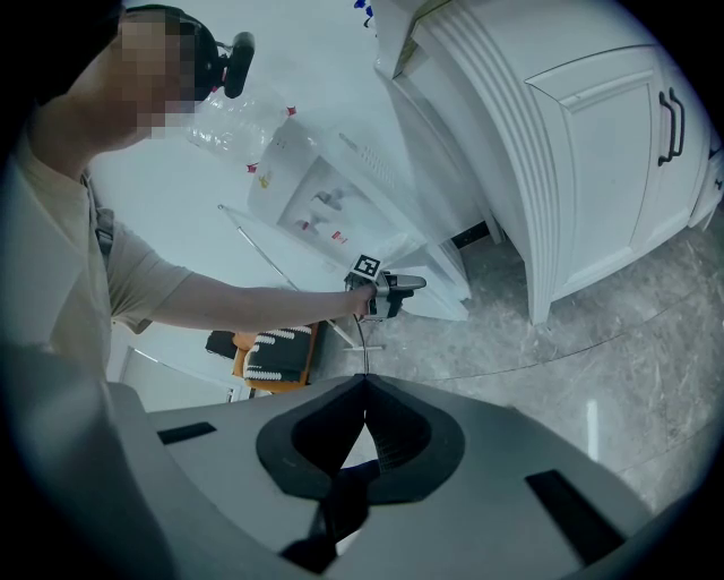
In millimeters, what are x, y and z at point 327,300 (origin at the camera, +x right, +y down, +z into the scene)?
(-85, 20, 377)

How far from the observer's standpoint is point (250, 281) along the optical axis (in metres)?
1.269

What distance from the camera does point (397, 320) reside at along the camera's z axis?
950mm

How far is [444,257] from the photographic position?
54.8 centimetres

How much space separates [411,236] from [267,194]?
1.274 ft

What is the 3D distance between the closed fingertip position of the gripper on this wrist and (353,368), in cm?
103.2

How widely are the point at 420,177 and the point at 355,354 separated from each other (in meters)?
1.031

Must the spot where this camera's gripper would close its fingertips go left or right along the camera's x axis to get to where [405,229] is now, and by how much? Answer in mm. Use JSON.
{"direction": "right", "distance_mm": 113}

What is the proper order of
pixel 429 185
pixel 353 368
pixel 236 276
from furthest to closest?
1. pixel 236 276
2. pixel 353 368
3. pixel 429 185

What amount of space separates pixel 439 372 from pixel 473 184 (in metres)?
0.738

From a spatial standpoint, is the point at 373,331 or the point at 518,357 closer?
the point at 518,357

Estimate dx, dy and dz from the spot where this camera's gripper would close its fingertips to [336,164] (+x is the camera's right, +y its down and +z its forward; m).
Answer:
(-0.052, -0.314, 0.194)

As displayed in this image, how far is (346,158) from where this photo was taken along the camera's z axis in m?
0.302

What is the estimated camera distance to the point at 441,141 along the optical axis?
41.7cm

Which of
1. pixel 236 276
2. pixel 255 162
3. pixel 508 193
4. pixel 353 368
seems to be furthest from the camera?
pixel 236 276

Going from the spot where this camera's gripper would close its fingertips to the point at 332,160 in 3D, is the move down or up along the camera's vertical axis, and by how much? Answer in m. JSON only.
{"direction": "up", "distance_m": 0.320}

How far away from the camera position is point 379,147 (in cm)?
47.7

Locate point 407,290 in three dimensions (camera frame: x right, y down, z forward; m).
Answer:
(0.106, -0.004, 0.419)

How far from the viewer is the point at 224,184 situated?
58.5cm

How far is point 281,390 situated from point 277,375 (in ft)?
0.378

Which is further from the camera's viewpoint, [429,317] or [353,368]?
[353,368]

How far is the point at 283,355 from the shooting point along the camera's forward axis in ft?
3.379

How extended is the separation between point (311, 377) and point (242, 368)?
4.102 ft

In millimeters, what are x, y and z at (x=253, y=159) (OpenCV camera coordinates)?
(-302, -361, 345)

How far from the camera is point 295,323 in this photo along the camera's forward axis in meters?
0.358

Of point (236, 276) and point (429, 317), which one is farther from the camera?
point (236, 276)

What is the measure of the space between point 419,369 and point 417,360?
43 mm
